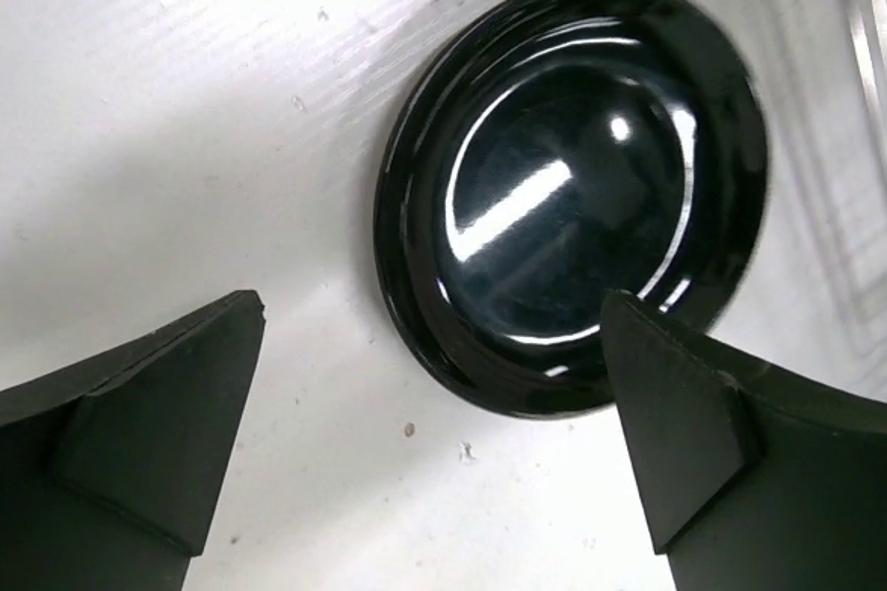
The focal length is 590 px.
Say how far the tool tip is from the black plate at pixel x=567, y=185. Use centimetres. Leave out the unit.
7.6

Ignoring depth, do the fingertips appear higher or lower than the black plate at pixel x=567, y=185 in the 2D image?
lower

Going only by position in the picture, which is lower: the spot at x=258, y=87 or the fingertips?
the fingertips

